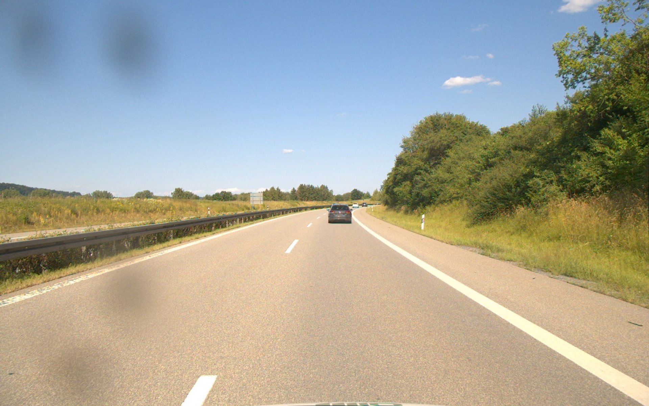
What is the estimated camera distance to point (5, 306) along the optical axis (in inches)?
305

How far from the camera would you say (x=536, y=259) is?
14.6 meters

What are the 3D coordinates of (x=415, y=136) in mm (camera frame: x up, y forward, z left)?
(7569, 68396, -10734)

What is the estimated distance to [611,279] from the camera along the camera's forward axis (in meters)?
11.2

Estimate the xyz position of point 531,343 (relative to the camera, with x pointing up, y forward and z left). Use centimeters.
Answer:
(-152, 607, -224)

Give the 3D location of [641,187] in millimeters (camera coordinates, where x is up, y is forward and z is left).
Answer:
(393, 18591, -10601)

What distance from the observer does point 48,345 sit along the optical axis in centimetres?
569

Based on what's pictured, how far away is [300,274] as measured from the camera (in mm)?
11660

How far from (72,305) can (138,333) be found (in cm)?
227

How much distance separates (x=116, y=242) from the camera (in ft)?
51.3

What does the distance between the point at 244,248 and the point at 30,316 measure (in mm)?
11030

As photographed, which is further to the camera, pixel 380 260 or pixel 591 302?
pixel 380 260

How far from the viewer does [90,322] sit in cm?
672

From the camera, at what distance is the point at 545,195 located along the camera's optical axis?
22.8 metres

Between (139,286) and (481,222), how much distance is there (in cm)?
2483

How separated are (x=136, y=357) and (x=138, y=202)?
68627 mm

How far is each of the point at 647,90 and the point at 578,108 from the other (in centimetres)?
235

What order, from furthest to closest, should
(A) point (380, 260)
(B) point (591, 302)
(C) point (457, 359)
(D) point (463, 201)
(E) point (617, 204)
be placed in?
(D) point (463, 201), (E) point (617, 204), (A) point (380, 260), (B) point (591, 302), (C) point (457, 359)

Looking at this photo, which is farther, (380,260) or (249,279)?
(380,260)

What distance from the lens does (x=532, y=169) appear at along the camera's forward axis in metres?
25.8

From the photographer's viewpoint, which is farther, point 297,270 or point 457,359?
point 297,270

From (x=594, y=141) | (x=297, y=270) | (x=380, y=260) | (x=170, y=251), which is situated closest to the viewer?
(x=297, y=270)

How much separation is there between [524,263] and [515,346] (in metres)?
8.64
